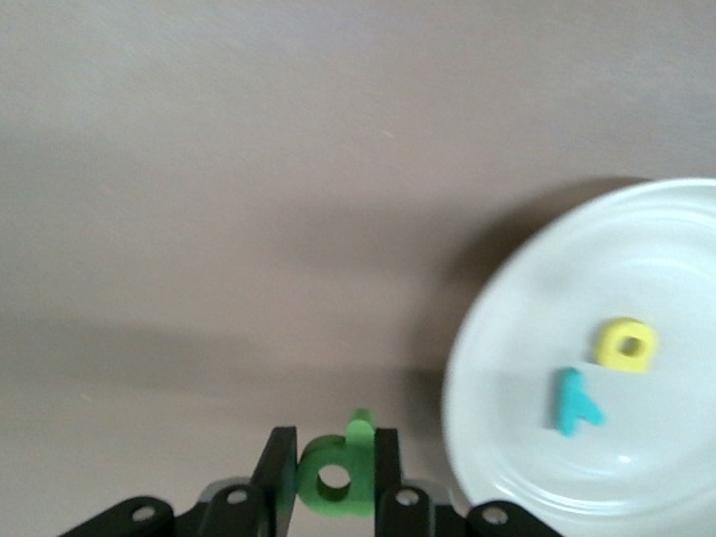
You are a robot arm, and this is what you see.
Along the camera's viewing axis, pixel <273, 282> is 0.236m out.
The camera is separated from pixel <264, 80> by 0.214m.
The z-distance from the camera to pixel <438, 424> is 0.259m.
Of pixel <169, 109> and pixel <696, 440>, nearest the camera position is pixel <169, 109>.
The camera's distance to pixel <112, 5> comes out to 0.205m.
